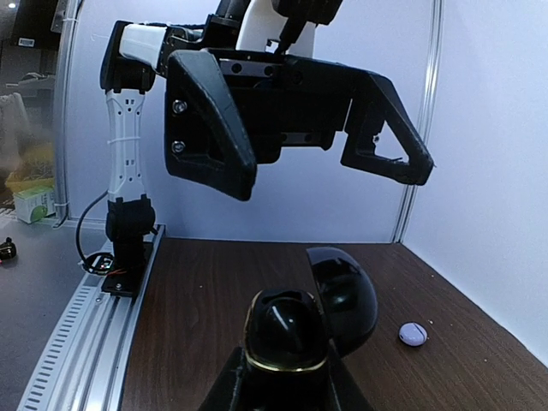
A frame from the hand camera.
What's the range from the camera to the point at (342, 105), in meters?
around 0.185 meters
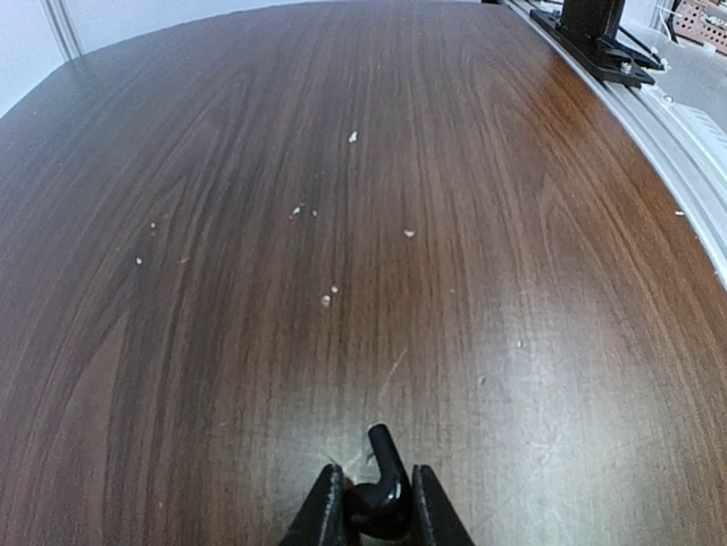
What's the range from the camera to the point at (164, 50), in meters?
around 0.339 meters
